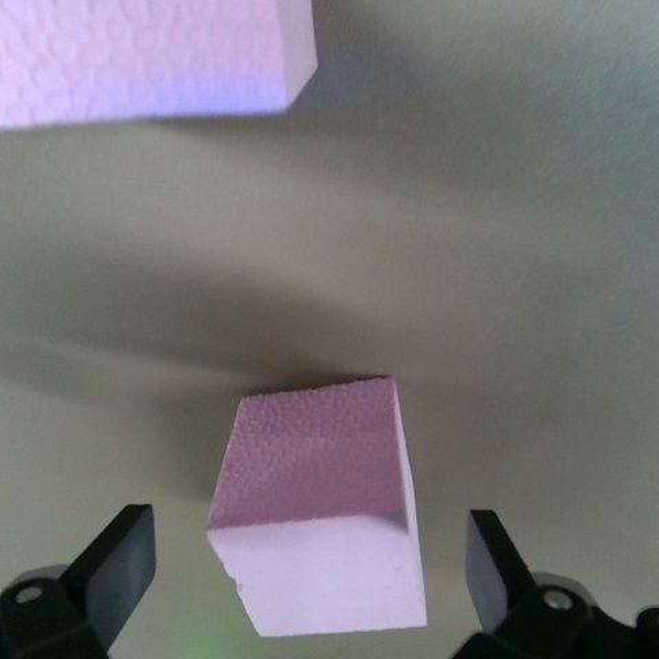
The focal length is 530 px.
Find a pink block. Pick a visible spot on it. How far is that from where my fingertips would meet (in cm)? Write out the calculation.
Where the fingertips would meet: pixel (311, 536), depth ≈ 16.4 cm
Pink block: pixel (310, 532), depth ≈ 15.2 cm
Forward = object depth - fingertip depth = 15.2 - 16.4 = -1.2 cm
Right of the fingertips ≈ 0.1 cm
Down from the fingertips ≈ -0.6 cm
Distance = sqrt(forward^2 + right^2 + down^2) = sqrt((-1.2)^2 + 0.1^2 + (-0.6)^2) = 1.3 cm
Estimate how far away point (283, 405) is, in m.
0.19
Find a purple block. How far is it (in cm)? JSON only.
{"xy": [0, 62], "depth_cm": 8.3}
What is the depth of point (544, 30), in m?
0.14
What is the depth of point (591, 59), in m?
0.14
